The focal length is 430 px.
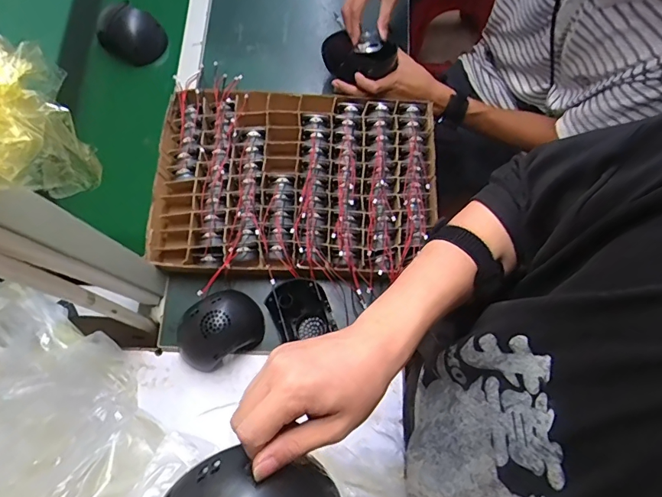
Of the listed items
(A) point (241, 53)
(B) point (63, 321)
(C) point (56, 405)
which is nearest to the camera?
(C) point (56, 405)

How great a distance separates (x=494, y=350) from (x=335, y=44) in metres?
0.621

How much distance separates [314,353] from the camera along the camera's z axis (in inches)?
11.14

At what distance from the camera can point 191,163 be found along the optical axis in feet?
2.360

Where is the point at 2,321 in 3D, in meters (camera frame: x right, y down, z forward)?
(-0.486, 0.108, 0.643)

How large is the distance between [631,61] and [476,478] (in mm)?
618

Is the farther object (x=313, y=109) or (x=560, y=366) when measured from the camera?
(x=313, y=109)

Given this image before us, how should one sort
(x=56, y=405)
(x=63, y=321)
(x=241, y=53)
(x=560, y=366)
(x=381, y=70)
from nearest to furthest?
(x=560, y=366) → (x=56, y=405) → (x=63, y=321) → (x=381, y=70) → (x=241, y=53)

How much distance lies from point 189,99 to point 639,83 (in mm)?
699

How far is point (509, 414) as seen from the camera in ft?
1.056

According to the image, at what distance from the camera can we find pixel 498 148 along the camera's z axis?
0.814m

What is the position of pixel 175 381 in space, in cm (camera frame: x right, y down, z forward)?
(-23.8, 20.3, 66.4)

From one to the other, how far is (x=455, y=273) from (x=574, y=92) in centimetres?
60.1

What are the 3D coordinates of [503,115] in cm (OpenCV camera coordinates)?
(31.0, -24.0, 78.0)

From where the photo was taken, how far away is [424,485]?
1.307 feet

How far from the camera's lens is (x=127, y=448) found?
47.5 centimetres

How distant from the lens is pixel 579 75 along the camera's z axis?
73.0 centimetres

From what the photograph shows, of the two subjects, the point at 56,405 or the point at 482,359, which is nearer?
the point at 482,359

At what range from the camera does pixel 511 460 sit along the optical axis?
318 mm

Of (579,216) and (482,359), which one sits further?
(482,359)

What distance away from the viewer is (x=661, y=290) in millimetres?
214

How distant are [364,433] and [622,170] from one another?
493mm

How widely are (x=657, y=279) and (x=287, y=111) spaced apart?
639 millimetres
